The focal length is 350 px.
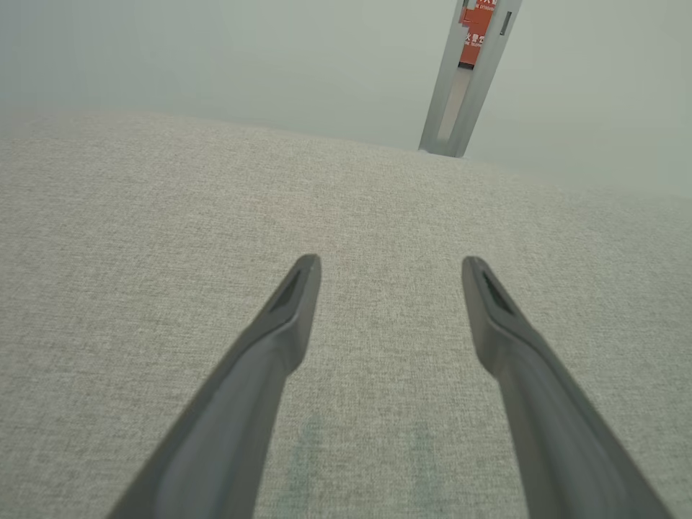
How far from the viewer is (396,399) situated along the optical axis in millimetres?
168

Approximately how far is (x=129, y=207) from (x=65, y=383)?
12.5 cm

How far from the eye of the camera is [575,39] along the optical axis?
1.772 feet

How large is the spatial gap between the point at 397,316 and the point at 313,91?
0.54 m

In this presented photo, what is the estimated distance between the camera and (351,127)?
661 mm

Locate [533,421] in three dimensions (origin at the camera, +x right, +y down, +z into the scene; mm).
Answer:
(34, 30, 61)

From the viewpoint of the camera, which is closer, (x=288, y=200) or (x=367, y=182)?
(x=288, y=200)

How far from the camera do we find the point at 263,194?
27.3 cm

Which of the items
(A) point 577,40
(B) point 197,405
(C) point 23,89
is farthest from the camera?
(C) point 23,89

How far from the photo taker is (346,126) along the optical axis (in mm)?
659

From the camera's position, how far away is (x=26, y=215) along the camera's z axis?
230 mm

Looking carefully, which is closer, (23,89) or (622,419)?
(622,419)

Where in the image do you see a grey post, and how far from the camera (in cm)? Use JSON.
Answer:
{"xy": [464, 80], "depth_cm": 60.2}

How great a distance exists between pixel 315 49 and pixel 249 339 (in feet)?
2.02

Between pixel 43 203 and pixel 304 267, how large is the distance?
238 millimetres

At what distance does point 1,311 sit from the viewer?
0.588 feet

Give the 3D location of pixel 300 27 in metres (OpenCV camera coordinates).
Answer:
(-0.073, -0.372, 0.548)

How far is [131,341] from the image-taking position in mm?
175
